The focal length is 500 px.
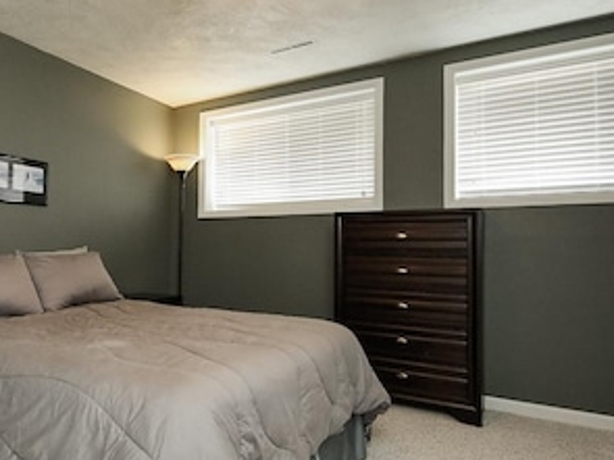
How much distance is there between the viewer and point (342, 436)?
2582 millimetres

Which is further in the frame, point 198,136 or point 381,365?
point 198,136

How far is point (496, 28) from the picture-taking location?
3789mm

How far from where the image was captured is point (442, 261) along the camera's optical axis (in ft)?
12.0

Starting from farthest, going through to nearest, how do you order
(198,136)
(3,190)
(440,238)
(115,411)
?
(198,136) → (440,238) → (3,190) → (115,411)

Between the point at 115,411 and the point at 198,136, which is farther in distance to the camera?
the point at 198,136

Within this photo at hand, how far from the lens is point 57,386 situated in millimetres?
1532

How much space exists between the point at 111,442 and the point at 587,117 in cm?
362

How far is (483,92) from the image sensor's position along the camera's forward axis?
13.4ft

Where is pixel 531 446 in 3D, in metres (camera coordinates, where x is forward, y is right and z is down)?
(3.23, 1.17, 1.22)

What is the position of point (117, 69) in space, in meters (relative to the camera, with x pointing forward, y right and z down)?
(3.83, -1.56, -1.32)

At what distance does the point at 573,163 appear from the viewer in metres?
3.88

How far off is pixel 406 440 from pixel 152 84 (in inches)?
132

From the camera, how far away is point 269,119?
4.71m

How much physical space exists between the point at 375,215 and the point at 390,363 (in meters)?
1.04

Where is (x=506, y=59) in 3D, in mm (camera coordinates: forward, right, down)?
(3959, 1253, -1160)

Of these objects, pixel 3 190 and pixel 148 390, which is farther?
pixel 3 190

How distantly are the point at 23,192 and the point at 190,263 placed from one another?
1956 millimetres

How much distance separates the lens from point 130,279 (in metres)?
4.31

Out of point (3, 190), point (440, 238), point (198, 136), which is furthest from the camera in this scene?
point (198, 136)

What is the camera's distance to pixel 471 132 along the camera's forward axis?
408 centimetres

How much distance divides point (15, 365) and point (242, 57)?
9.66 ft

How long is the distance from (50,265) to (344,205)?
2446mm
